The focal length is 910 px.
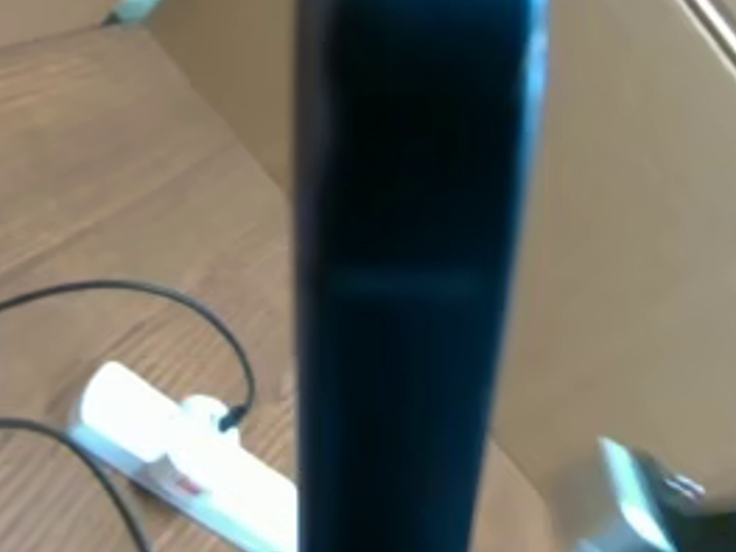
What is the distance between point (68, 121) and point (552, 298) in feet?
1.704

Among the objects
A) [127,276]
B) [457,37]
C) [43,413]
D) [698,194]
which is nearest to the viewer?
[457,37]

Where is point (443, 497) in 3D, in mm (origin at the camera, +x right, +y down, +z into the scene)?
(4, 13, 54)

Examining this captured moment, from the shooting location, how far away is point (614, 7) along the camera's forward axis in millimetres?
863

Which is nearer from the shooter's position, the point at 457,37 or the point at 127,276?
the point at 457,37

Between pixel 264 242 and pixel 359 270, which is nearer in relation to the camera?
pixel 359 270

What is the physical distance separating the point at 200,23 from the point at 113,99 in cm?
16.7

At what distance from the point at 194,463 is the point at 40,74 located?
0.401m

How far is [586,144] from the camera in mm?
912

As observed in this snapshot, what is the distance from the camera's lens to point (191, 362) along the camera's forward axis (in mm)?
720

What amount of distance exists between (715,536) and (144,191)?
654mm

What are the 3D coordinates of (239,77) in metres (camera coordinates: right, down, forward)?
(-0.139, -0.214, 0.977)

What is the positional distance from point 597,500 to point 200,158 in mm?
728

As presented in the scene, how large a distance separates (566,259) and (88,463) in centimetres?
55.5

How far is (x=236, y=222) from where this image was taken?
2.919ft

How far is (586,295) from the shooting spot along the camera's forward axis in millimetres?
966

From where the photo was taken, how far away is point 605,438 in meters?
1.016

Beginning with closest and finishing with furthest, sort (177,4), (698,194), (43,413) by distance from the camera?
(43,413), (698,194), (177,4)

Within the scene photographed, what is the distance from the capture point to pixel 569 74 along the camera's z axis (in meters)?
0.893

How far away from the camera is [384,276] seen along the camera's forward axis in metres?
0.045

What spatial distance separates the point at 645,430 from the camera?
3.282 ft

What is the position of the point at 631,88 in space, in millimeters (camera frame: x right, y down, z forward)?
(251, -180, 884)

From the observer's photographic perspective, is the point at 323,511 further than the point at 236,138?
No
